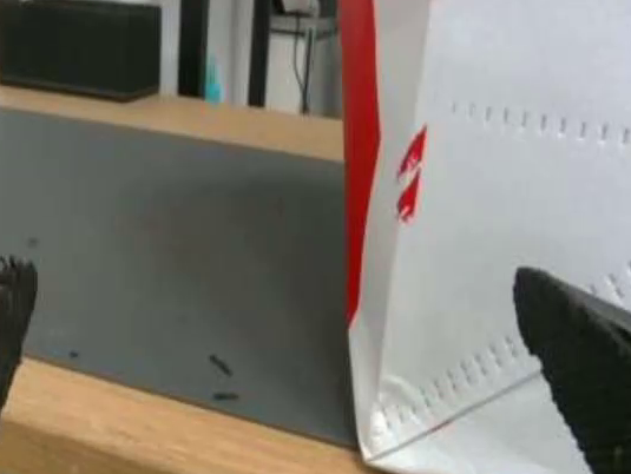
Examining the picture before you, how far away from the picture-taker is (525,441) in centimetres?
20.0

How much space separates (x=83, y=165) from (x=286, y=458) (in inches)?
13.70

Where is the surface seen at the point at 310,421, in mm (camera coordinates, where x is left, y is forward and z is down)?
(2, 252, 61)

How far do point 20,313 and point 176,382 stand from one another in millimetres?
150

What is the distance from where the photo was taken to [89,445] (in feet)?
0.75

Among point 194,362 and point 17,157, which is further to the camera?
point 17,157

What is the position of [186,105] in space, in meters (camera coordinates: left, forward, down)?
(0.184, 0.812, -0.141)

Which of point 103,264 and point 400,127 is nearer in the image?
point 400,127

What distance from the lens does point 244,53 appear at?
1.62m

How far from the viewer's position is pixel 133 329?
28.8 cm

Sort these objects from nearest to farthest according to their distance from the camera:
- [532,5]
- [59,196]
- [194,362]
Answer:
[532,5] → [194,362] → [59,196]

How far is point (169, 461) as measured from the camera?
22.5cm

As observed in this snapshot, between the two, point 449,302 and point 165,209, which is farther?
point 165,209

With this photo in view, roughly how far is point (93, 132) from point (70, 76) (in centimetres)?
21.5

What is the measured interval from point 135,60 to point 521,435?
2.322 feet

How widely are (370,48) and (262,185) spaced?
0.31 m

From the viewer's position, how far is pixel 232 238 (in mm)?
401

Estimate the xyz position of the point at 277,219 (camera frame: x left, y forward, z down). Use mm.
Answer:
(30, 443, -10)

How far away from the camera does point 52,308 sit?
11.54 inches

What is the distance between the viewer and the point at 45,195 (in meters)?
0.42

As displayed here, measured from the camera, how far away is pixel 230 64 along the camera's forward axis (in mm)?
1519

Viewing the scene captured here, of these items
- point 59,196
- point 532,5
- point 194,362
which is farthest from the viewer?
point 59,196

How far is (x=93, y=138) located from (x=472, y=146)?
47.8 centimetres
